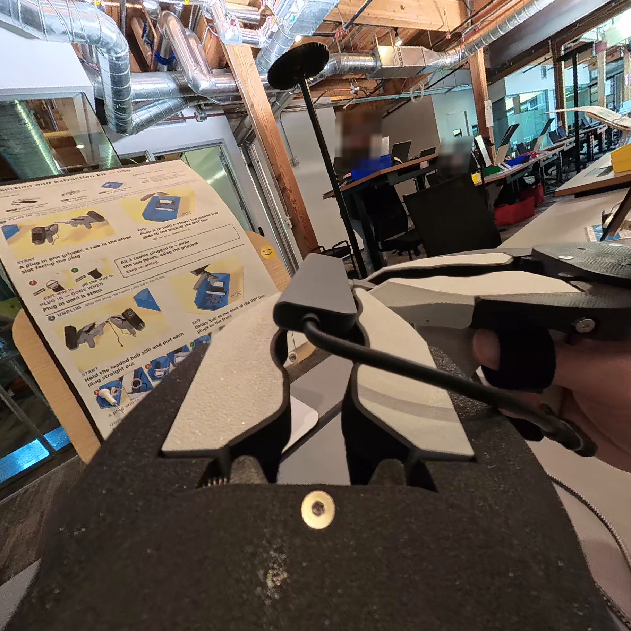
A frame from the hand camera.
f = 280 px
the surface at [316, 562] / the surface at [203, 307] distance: 40.0 cm
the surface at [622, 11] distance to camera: 393.5 cm
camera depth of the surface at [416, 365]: 7.3 cm
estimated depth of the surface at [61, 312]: 34.0 cm
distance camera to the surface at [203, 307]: 40.6 cm
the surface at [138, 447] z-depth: 6.4 cm
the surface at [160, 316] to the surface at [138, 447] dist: 36.0 cm
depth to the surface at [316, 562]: 4.4 cm
